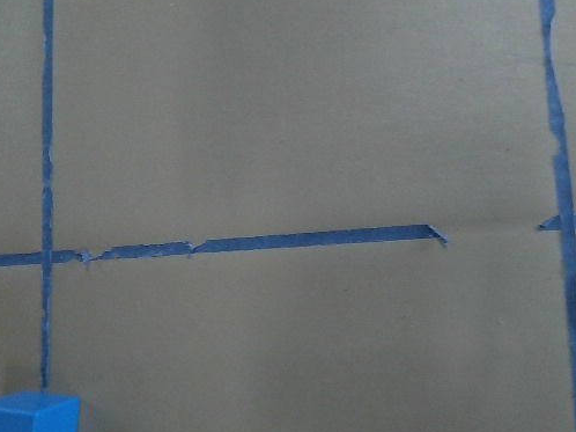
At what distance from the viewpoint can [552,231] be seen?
0.346m

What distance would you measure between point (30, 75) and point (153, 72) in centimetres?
11.4

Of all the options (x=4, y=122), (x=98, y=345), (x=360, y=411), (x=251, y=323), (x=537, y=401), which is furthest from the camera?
(x=4, y=122)

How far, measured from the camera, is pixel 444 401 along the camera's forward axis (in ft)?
1.154

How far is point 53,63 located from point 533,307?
0.423 meters

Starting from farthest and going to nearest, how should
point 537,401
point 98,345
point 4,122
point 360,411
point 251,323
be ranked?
1. point 4,122
2. point 98,345
3. point 251,323
4. point 360,411
5. point 537,401

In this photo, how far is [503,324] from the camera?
0.347 m

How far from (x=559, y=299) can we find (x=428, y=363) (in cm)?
9.5

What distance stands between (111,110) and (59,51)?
0.246ft

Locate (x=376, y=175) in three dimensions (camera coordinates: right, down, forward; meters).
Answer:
(0.064, -0.029, 0.381)

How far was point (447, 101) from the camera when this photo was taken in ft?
1.226

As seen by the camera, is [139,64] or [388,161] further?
[139,64]

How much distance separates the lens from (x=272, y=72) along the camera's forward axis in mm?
411

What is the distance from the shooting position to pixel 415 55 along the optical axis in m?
0.383

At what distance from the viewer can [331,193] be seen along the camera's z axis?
388mm

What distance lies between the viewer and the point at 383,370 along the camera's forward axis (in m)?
0.365

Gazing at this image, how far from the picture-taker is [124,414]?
1.349 ft

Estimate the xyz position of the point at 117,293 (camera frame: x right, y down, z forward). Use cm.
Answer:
(-13.2, 6.0, 42.4)

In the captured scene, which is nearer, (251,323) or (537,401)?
(537,401)

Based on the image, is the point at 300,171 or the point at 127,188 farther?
the point at 127,188

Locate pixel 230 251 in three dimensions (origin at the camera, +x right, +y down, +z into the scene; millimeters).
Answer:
(-43, 27, 403)

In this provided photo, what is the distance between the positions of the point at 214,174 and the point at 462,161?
18.3 centimetres

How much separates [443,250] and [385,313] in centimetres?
5.9
